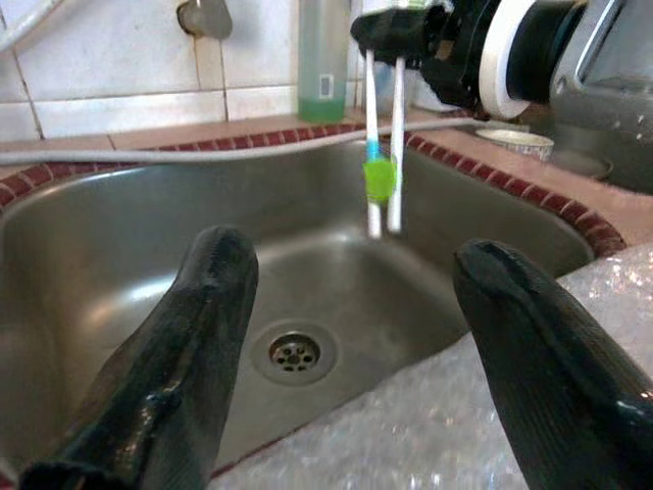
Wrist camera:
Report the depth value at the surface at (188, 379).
6 centimetres
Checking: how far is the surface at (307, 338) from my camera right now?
43 centimetres
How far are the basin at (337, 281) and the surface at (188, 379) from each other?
44 centimetres
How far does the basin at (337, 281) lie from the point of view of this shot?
50 centimetres
